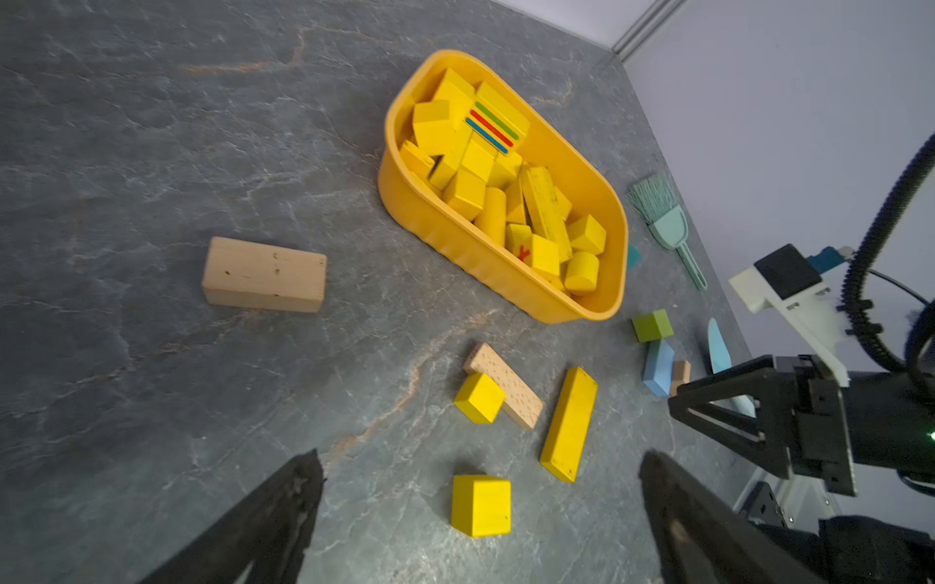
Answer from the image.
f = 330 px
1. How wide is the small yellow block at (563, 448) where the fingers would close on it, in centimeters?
3.4 cm.
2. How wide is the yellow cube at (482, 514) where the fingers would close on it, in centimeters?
4.0 cm.
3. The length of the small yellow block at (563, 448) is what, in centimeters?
9.3 cm.
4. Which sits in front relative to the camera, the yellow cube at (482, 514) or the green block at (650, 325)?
The yellow cube.
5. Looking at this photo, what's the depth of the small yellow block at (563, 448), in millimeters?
280 mm.
